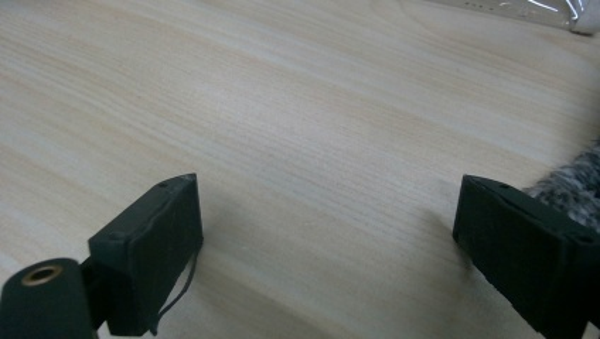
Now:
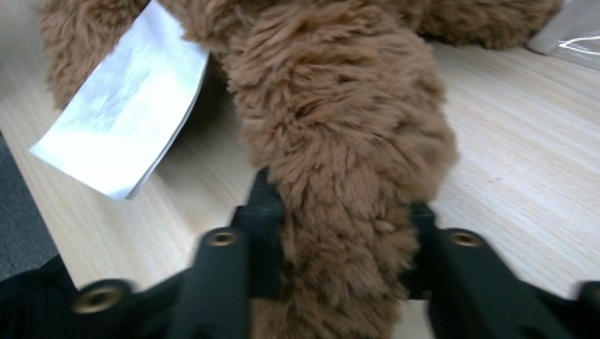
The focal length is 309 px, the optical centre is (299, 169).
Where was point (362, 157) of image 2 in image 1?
out of view
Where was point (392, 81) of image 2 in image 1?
out of view
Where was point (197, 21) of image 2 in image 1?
out of view
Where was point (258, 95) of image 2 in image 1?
out of view
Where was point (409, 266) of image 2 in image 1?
out of view
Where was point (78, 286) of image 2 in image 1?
out of view
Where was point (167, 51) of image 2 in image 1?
out of view
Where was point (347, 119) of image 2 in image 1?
out of view
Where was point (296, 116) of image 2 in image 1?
out of view
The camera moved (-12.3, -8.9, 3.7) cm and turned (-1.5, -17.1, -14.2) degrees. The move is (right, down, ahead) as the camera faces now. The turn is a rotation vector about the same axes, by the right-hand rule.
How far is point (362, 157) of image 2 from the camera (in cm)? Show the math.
Same point in image 1: out of view, so can't triangulate
Depth by eye ≈ 7.7 cm
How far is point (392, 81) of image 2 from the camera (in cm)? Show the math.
Same point in image 1: out of view, so can't triangulate
Depth by eye ≈ 8.4 cm
